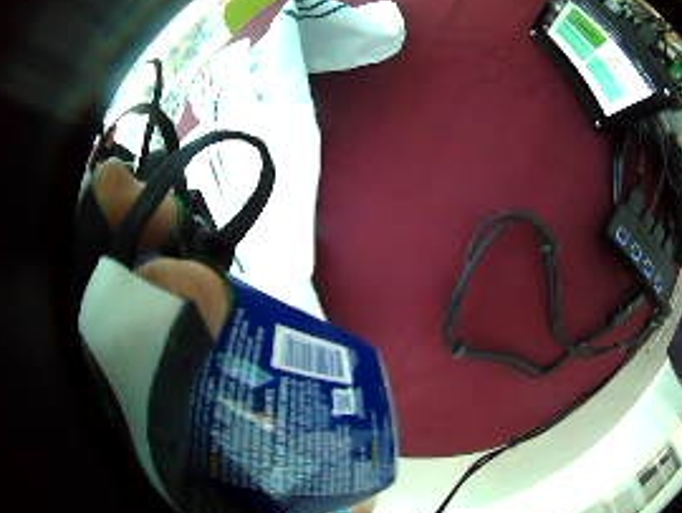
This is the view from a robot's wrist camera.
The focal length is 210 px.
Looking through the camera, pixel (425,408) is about 17 cm away.
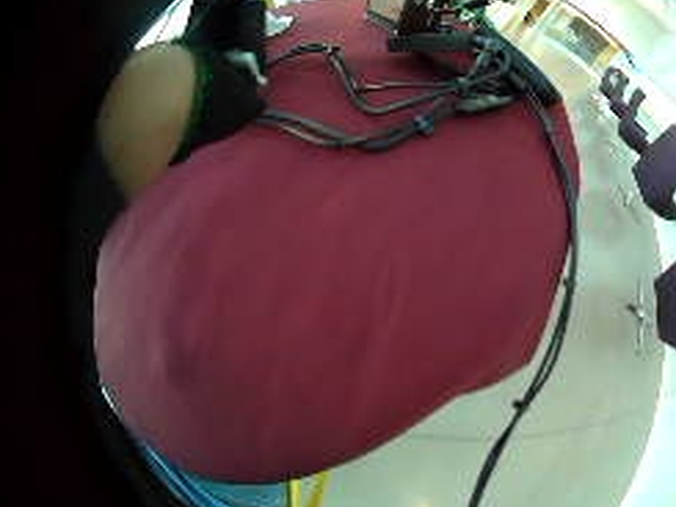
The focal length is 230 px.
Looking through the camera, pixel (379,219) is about 13 cm away.
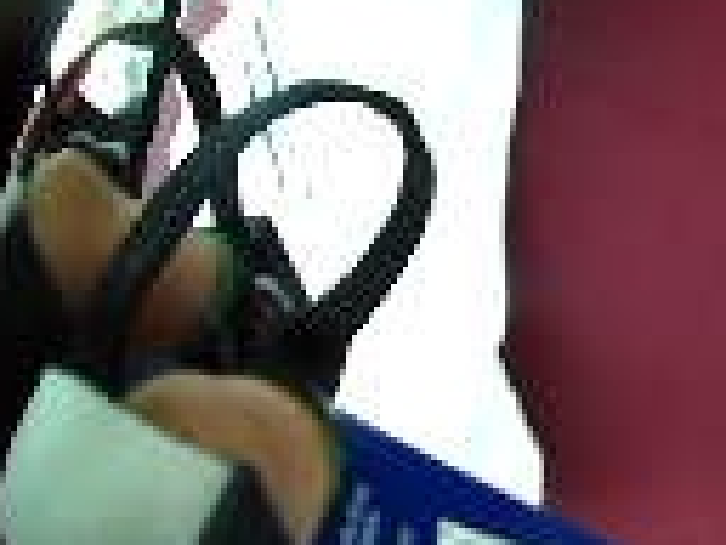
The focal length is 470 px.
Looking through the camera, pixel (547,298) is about 15 cm away.
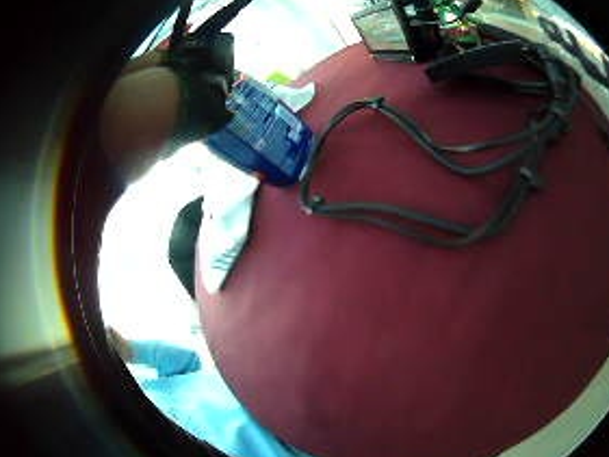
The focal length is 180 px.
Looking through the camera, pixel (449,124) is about 9 cm away.
